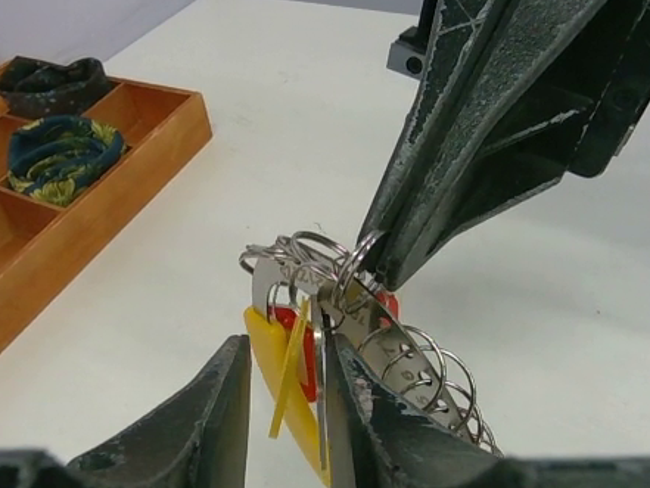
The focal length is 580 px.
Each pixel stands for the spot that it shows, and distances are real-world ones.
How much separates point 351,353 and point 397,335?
0.050 feet

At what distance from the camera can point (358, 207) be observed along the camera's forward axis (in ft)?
1.504

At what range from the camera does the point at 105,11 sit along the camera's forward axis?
70.3 cm

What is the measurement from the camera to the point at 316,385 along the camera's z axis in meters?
0.156

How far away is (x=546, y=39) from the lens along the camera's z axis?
0.414 ft

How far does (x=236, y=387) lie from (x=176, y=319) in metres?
0.296

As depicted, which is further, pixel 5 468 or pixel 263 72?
pixel 263 72

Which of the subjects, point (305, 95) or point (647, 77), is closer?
point (647, 77)

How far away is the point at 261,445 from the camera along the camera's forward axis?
0.318m

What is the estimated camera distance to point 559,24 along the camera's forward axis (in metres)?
0.126

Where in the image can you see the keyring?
[316,263]

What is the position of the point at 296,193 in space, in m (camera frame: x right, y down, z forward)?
(-0.024, -0.041, 0.476)

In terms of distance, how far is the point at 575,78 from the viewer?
0.158 meters

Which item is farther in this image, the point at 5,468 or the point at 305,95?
the point at 305,95

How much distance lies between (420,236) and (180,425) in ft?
0.229

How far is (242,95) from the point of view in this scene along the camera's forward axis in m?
0.600

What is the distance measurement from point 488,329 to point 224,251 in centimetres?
19.8

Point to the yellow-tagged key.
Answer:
[274,350]

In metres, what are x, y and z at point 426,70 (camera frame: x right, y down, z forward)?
(0.023, -0.040, 0.135)
